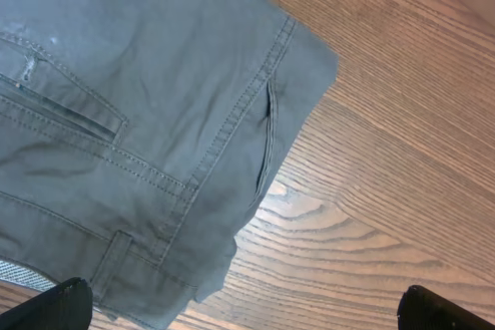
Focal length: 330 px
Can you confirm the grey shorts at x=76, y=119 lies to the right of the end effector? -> No
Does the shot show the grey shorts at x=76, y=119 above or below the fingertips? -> Above
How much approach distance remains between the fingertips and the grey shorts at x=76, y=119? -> 13.3 cm
